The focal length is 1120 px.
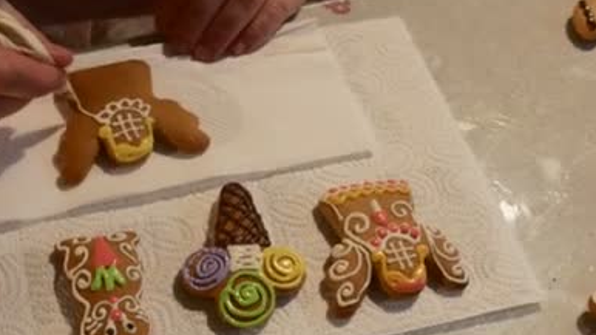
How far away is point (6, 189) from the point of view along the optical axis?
2.82 ft

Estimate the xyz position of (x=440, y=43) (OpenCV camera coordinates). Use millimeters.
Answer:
(128, -111, 1009)

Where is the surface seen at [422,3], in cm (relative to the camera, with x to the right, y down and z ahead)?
(12, -15, 105)

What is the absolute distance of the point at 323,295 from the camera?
0.82 meters

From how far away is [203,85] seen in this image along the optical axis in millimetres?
941

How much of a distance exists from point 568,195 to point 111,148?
0.36m

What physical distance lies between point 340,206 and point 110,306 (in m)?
0.19

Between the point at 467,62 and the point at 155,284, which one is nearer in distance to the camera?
the point at 155,284

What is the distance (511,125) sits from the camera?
948mm

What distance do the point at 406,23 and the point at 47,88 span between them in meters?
0.35

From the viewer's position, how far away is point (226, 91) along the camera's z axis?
94cm

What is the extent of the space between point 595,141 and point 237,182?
0.30m

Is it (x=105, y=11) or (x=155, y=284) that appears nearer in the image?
(x=155, y=284)

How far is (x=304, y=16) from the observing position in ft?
3.36

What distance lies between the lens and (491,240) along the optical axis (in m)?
0.86

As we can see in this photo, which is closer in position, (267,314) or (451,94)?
(267,314)

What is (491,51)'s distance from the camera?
100 centimetres

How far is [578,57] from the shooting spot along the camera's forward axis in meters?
1.01

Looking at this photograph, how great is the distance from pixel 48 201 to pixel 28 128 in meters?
0.07

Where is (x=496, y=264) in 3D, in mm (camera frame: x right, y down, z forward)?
(149, 73, 850)

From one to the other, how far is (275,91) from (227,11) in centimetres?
9
